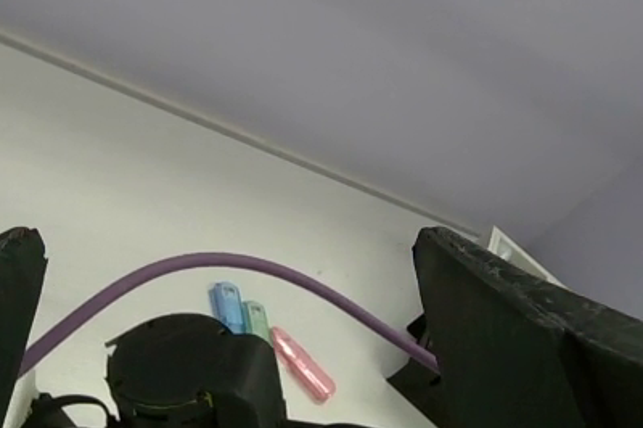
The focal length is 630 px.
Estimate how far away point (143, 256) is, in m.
0.61
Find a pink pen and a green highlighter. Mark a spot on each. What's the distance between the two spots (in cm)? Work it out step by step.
Pink pen: pixel (303, 366), depth ≈ 60.8 cm
Green highlighter: pixel (256, 317), depth ≈ 62.0 cm
Gap in the image plane ≈ 6.3 cm
Depth gap = 62.0 - 60.8 = 1.2 cm
Total distance = √(gap in the image plane² + depth gap²) = √(6.3² + 1.2²) = 6.4 cm
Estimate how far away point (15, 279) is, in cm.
13.4
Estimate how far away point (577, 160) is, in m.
0.99
